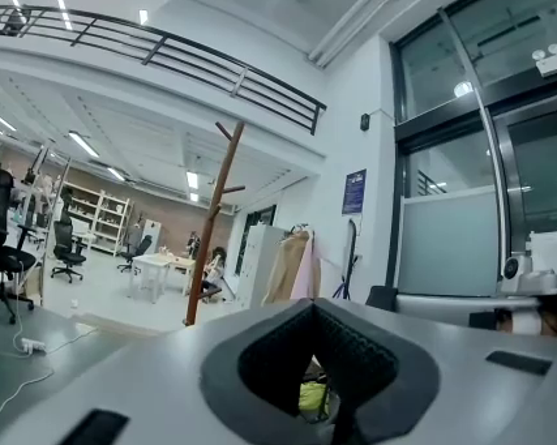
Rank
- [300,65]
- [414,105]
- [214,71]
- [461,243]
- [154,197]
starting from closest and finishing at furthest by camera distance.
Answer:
[461,243] < [414,105] < [214,71] < [300,65] < [154,197]

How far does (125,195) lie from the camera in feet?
17.46

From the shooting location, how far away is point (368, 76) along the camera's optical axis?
2066 mm

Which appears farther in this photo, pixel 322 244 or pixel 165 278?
pixel 165 278

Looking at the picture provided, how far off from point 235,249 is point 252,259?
2849mm

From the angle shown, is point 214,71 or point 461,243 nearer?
point 461,243

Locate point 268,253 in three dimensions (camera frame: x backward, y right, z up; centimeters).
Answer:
(-275.7, -14.8, -43.6)

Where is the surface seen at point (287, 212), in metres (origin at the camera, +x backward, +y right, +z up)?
(-3.445, 0.156, 0.182)

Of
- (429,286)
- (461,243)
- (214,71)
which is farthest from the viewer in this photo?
(214,71)

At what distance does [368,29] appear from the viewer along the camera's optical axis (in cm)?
210.5

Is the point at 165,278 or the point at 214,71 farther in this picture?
the point at 165,278

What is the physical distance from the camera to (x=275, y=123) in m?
2.42

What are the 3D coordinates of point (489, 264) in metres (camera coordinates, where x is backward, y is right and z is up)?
(-0.927, 1.474, -0.346)

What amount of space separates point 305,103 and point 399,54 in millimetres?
1788

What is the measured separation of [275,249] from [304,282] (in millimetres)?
1341

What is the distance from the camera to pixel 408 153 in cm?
180.8

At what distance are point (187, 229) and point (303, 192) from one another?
4341mm

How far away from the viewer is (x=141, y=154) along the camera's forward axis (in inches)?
150.94

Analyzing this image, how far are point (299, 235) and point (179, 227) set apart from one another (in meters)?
5.12

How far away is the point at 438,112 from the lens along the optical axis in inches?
52.44

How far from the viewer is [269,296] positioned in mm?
1664

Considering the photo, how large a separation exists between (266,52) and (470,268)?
403.3 centimetres

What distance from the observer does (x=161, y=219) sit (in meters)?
5.67
